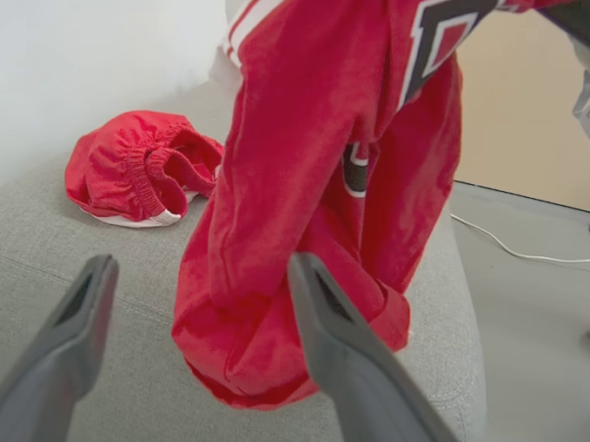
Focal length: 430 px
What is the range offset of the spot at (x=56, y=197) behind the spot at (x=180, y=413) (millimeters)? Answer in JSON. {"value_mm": 70}
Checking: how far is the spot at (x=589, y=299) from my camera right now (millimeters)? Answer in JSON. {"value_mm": 1123}
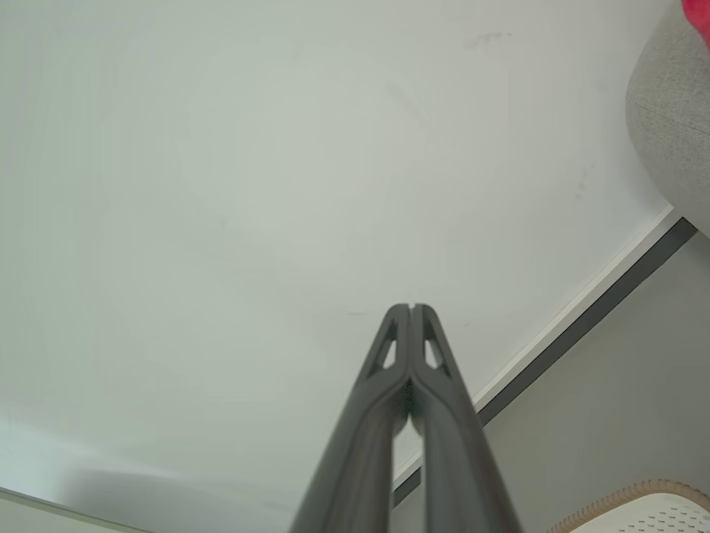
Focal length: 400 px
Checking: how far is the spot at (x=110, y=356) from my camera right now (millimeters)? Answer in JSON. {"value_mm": 749}
